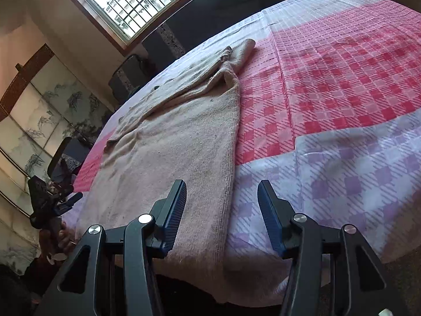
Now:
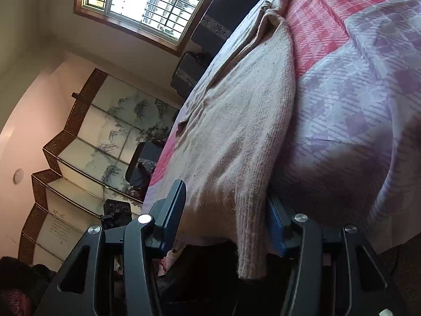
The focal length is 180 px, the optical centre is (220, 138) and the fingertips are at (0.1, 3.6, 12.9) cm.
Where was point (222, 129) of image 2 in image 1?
[153, 181]
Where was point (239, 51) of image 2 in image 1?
[184, 93]
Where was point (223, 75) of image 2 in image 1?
[161, 111]
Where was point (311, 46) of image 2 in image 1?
[256, 135]
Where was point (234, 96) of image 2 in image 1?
[169, 148]
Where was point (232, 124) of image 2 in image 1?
[163, 181]
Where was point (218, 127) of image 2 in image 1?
[148, 175]
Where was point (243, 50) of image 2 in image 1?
[187, 94]
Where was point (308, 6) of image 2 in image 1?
[267, 77]
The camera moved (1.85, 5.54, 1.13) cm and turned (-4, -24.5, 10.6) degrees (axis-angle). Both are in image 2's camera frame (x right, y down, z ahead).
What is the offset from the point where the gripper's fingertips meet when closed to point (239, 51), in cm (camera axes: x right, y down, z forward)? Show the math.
Same point in image 1: (184, 93)
Lens distortion: too large to triangulate
Estimated depth: about 30.2 cm
Right of the camera: about 3.5 cm
Down from the camera: about -15.9 cm
Offset = (right, down, depth) - fingertips = (3.5, -15.9, 30.2) - (0.1, 3.6, 12.9) = (3.4, -19.5, 17.3) cm
Between the fingers? no
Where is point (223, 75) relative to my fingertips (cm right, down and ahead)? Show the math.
Same point in image 1: (161, 111)
Lens distortion: too large to triangulate
Estimated depth: about 34.2 cm
Right of the camera: about 0.5 cm
Down from the camera: about -12.5 cm
Offset = (right, down, depth) - fingertips = (0.5, -12.5, 34.2) - (0.1, 3.6, 12.9) = (0.4, -16.1, 21.3) cm
Between the fingers? no
